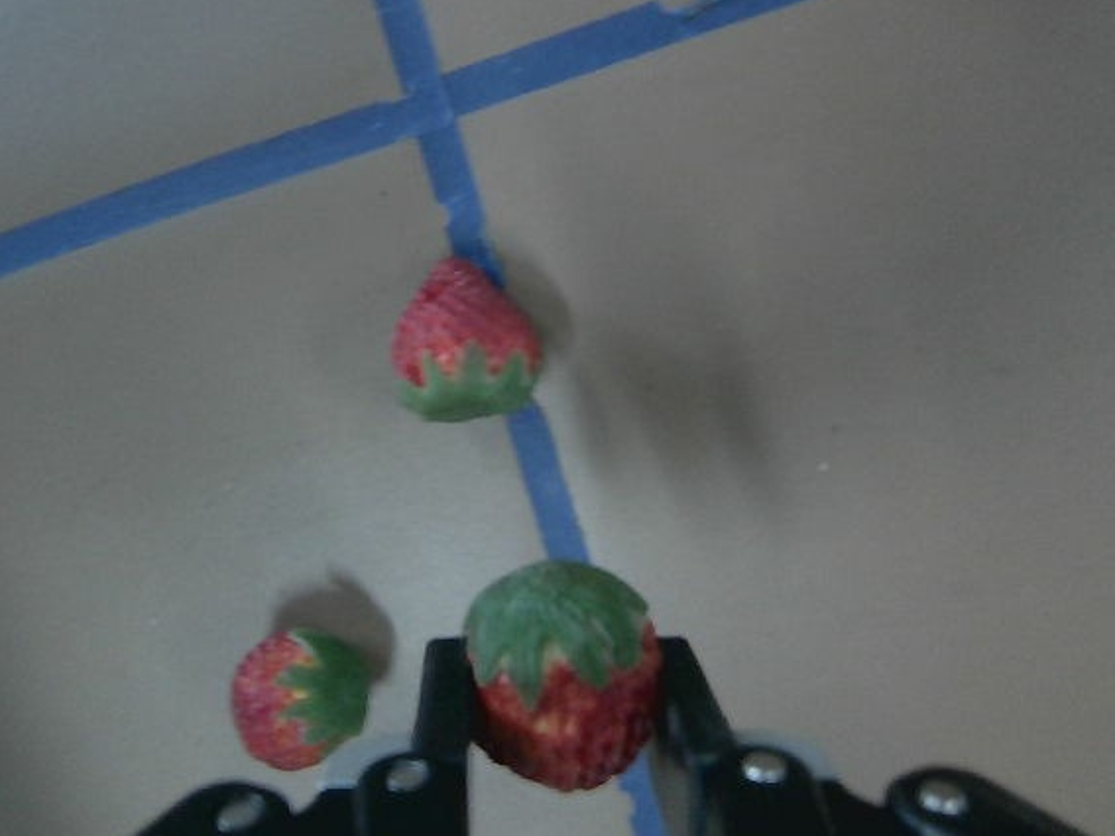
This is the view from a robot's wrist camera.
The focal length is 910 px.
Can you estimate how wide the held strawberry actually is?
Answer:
0.029 meters.
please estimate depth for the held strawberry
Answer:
0.135 meters.
